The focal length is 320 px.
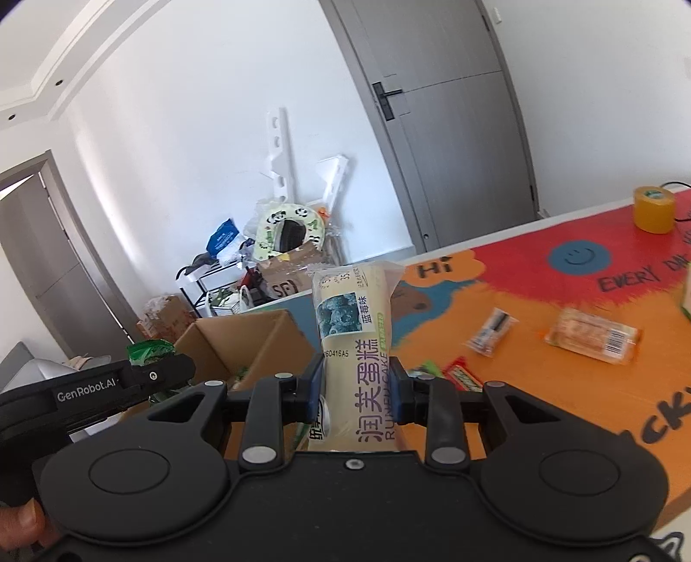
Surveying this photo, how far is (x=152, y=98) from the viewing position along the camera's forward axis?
1.555 metres

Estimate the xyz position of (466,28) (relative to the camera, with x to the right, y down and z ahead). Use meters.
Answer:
(0.615, -1.408, 1.272)

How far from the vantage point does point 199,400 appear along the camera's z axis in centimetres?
8.1

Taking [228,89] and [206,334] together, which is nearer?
[206,334]

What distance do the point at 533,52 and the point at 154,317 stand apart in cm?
294.7

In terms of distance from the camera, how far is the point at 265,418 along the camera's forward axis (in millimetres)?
71

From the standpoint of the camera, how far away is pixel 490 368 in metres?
0.283

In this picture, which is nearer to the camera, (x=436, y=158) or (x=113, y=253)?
(x=436, y=158)

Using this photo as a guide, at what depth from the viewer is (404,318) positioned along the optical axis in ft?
1.316

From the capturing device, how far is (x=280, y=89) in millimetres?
1548

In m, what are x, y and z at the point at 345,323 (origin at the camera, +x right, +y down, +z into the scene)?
(-0.004, 0.017, 0.139)

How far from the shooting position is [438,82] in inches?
57.75

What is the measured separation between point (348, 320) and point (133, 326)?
297.7cm

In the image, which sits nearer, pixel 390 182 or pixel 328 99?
pixel 328 99

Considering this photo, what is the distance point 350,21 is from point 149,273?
7.736 ft

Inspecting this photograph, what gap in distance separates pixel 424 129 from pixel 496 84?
0.519 m

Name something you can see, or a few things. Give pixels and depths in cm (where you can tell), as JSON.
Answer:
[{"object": "red packet", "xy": [464, 376], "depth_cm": 26.5}, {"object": "long cream cake packet", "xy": [356, 346], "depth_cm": 13.2}, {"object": "yellow tape roll", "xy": [654, 210]}, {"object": "orange-wrapped snack", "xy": [592, 340], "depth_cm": 22.7}]

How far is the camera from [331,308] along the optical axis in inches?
5.72
